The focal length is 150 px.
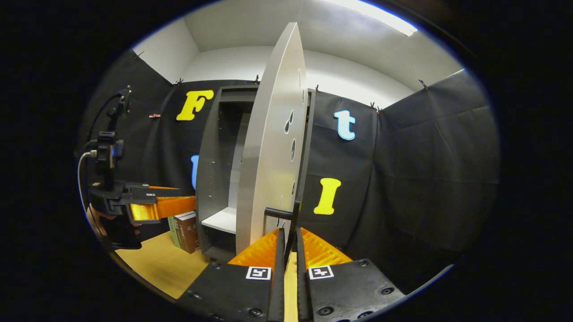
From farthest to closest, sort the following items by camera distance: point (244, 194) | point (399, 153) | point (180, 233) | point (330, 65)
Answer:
1. point (330, 65)
2. point (399, 153)
3. point (180, 233)
4. point (244, 194)

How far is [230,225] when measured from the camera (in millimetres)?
501

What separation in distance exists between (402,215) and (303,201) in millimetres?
666

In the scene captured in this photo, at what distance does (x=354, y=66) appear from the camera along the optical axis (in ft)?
3.672

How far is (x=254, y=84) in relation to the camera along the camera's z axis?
89.3 cm

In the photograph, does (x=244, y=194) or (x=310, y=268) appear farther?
(x=244, y=194)

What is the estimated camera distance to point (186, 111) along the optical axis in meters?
0.780

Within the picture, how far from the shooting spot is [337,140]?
97.3cm

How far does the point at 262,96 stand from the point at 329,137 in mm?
904

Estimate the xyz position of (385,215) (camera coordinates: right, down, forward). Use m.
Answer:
(0.650, 0.380, 0.733)

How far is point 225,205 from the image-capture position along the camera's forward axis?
0.677m

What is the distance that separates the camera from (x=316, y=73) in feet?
3.458

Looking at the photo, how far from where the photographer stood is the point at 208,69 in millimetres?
904

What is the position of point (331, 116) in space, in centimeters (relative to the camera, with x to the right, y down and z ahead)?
(32.9, -40.8, 98.0)

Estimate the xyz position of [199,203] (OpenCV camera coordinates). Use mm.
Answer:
(-330, 165, 451)

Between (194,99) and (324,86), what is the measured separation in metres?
1.060

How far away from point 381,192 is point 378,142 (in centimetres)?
45.8

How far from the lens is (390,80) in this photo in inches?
45.23

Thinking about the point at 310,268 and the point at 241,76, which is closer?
the point at 310,268

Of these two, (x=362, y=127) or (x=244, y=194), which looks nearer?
(x=244, y=194)

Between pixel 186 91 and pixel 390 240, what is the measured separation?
6.182ft

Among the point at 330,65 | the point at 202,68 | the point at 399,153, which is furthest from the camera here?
the point at 330,65

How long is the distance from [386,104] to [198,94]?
1685 millimetres
